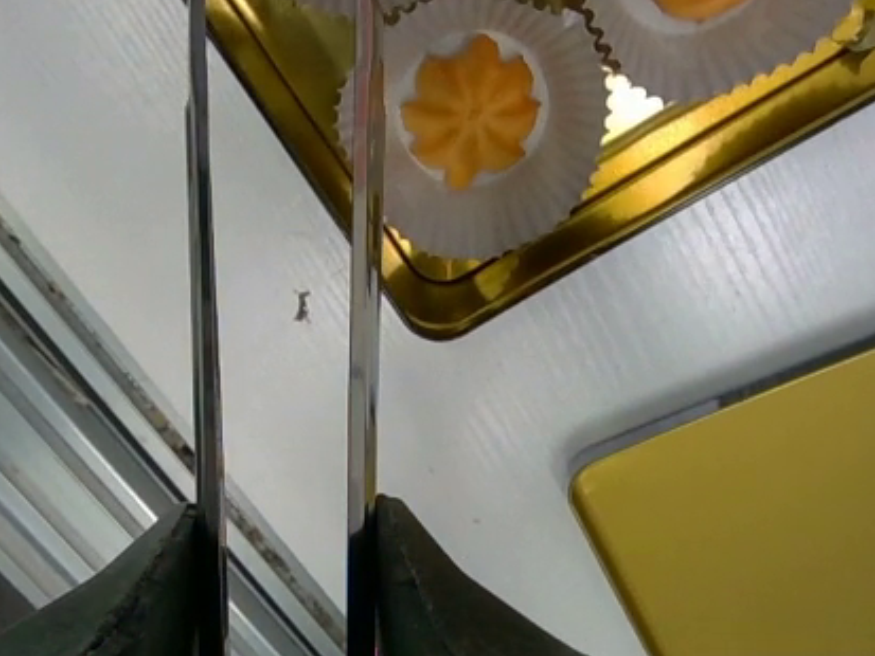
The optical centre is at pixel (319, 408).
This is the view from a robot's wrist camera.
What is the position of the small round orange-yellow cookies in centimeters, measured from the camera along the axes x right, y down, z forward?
(4.7, -9.1, 25.7)
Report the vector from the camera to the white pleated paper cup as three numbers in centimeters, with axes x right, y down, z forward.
(6.8, -6.7, 25.7)
